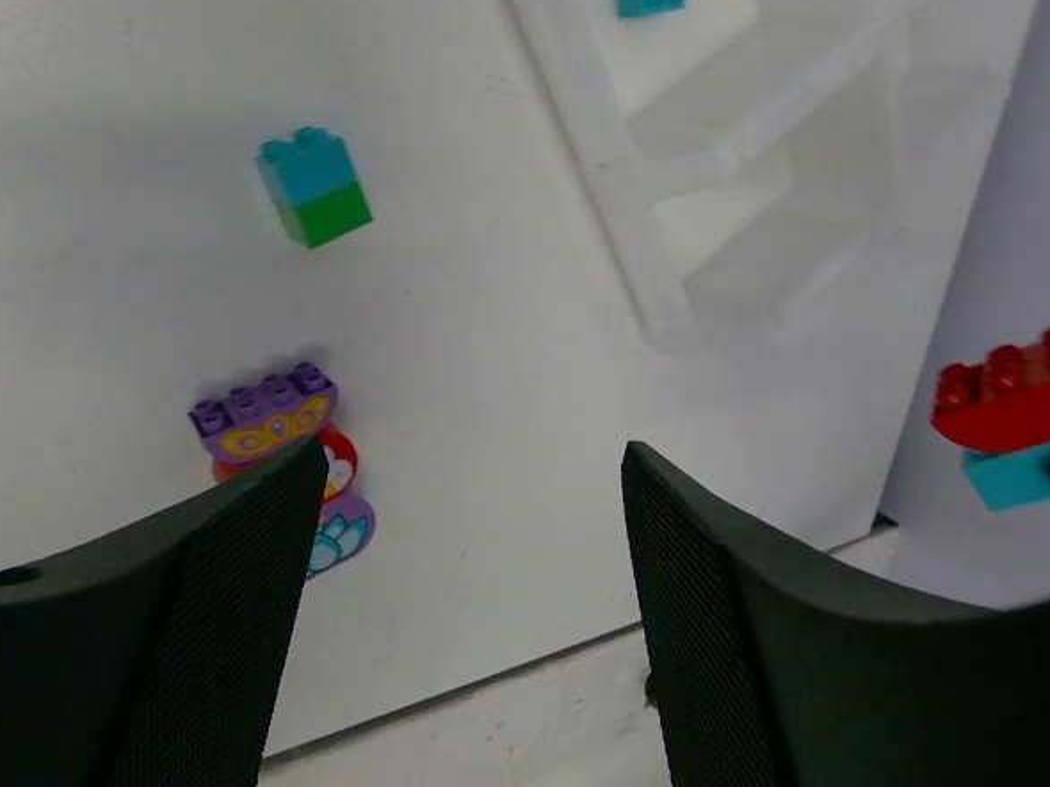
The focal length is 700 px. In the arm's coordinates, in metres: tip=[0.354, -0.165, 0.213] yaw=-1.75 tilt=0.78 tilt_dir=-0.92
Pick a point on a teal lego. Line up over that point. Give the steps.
Teal lego: at (1017, 479)
Where the gripper would land: (234, 277)
Gap right in the image ~ 0.178 m
Gap up in the image ~ -0.041 m
Image right, in the arm's axes = (cos(yaw), sin(yaw)) = (cos(-1.75), sin(-1.75)) = (-0.178, -0.984)
Image up, in the arm's axes = (-sin(yaw), cos(yaw)) = (0.984, -0.178)
Move = gap right * image right + gap up * image up = 0.178 * (-0.178, -0.984) + (-0.041) * (0.984, -0.178) = (-0.072, -0.168) m
Target = tip + move = (0.354, -0.165) + (-0.072, -0.168) = (0.282, -0.333) m
Distance to move = sqrt((-0.072)**2 + (-0.168)**2) = 0.183 m
Lined up already (within 0.02 m)? 0.183 >= 0.02, so no
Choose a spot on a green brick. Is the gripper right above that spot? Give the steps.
Green brick: at (340, 212)
Where the gripper would land: (234, 277)
Gap right in the image ~ 0.039 m
Gap up in the image ~ 0.029 m
Image right, in the arm's axes = (cos(yaw), sin(yaw)) = (cos(-1.75), sin(-1.75)) = (-0.178, -0.984)
Image up, in the arm's axes = (-sin(yaw), cos(yaw)) = (0.984, -0.178)
Move = gap right * image right + gap up * image up = 0.039 * (-0.178, -0.984) + 0.029 * (0.984, -0.178) = (0.022, -0.044) m
Target = tip + move = (0.354, -0.165) + (0.022, -0.044) = (0.376, -0.209) m
Distance to move = sqrt(0.022**2 + (-0.044)**2) = 0.049 m
Lined up (within 0.02 m)? 0.049 >= 0.02, so no
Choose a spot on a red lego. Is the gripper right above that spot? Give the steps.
Red lego: at (1004, 405)
Where the gripper would land: (234, 277)
Gap right in the image ~ 0.170 m
Gap up in the image ~ -0.015 m
Image right, in the arm's axes = (cos(yaw), sin(yaw)) = (cos(-1.75), sin(-1.75)) = (-0.178, -0.984)
Image up, in the arm's axes = (-sin(yaw), cos(yaw)) = (0.984, -0.178)
Move = gap right * image right + gap up * image up = 0.170 * (-0.178, -0.984) + (-0.015) * (0.984, -0.178) = (-0.045, -0.165) m
Target = tip + move = (0.354, -0.165) + (-0.045, -0.165) = (0.309, -0.330) m
Distance to move = sqrt((-0.045)**2 + (-0.165)**2) = 0.171 m
Lined up (within 0.02 m)? 0.171 >= 0.02, so no
